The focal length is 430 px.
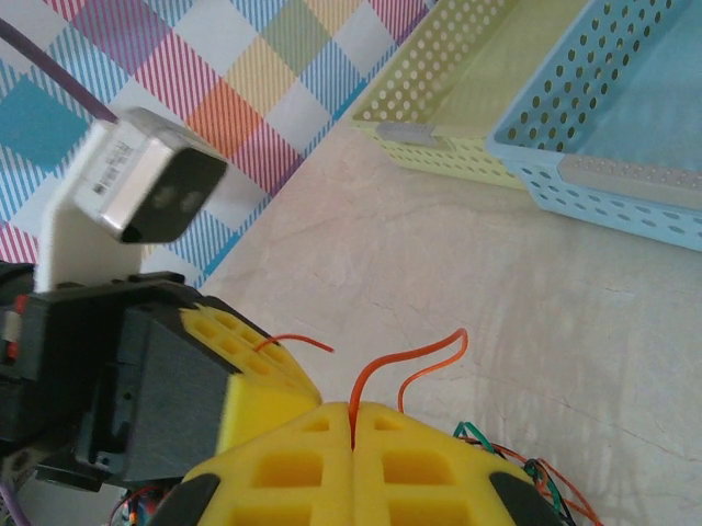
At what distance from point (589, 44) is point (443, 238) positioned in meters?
0.183

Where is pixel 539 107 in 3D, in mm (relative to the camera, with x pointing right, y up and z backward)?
(139, 112, -307)

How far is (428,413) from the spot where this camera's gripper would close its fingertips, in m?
0.236

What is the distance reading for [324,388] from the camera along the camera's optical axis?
38.9 centimetres

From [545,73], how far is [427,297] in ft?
0.623

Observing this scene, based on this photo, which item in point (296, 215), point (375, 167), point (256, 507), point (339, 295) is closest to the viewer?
point (256, 507)

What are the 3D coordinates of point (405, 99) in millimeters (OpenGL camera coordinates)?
(68, 188, -488)

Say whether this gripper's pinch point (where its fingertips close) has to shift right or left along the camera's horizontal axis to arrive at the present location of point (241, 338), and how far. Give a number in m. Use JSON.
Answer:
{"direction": "left", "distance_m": 0.043}

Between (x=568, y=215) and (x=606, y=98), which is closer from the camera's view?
(x=568, y=215)

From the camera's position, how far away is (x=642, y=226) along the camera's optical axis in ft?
0.859

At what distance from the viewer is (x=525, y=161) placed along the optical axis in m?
0.263

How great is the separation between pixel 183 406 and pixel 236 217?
0.618 meters

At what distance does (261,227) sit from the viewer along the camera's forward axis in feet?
2.142

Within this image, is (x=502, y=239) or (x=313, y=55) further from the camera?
(x=313, y=55)

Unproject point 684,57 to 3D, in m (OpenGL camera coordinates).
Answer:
(0.258, 0.158, -0.326)

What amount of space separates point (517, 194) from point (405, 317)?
0.141 meters

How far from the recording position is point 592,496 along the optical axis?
0.731ft

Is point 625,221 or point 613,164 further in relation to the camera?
point 625,221

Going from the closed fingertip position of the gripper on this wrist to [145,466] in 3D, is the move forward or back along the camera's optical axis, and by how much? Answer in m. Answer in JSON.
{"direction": "forward", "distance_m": 0.053}

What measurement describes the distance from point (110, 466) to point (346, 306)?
0.967 ft

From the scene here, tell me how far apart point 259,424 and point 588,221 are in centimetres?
27.2

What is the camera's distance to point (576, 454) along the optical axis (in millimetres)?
238

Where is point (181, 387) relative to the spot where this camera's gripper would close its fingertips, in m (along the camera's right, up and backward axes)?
(-0.056, -0.006, -0.050)

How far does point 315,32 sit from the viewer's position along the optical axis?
685 millimetres

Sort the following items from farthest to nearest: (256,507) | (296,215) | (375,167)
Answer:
(296,215)
(375,167)
(256,507)

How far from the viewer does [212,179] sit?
175mm

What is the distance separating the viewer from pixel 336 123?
685mm
